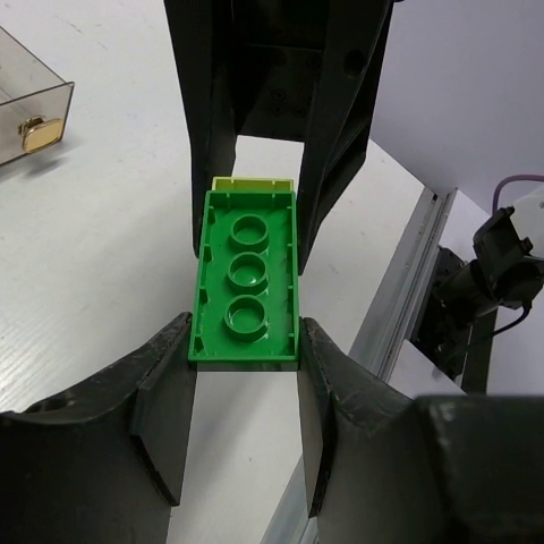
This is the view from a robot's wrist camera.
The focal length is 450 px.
Prompt: Where is the gold-coloured knob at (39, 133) located with respect to the camera? Answer as x, y, z in inches, with axes x right, y down, z forward.
Response: (-7.2, -4.6, 14.1)

